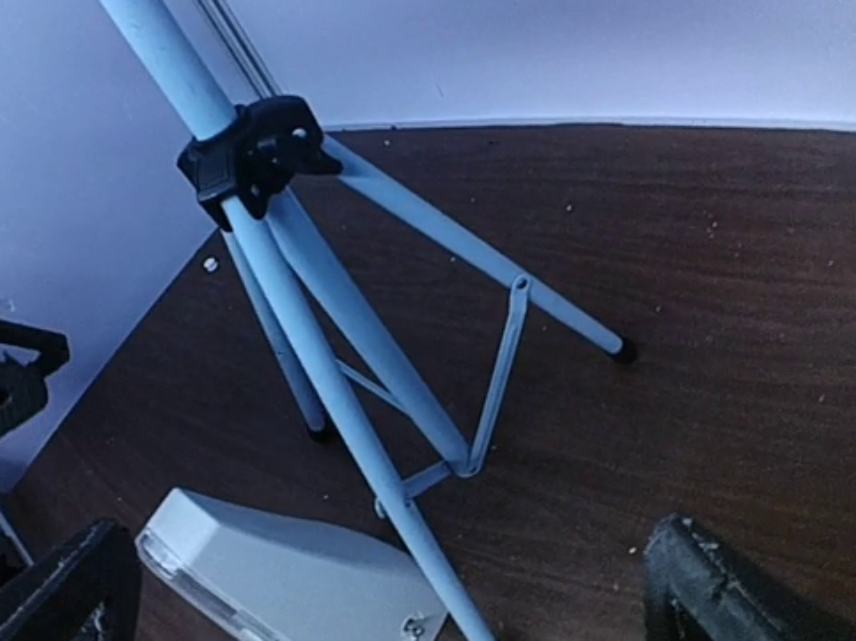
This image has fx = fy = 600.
**Question:** Estimate the distance between the camera and the metronome near (284, 583). A rough figure will do.
**Answer:** about 25 cm

**Question:** Estimate the distance between the camera and the tripod near (376, 326). A rough figure will do.
**Answer:** about 29 cm

**Question:** Left or right of the claw is the metronome near (284, 583)?
**Answer:** left

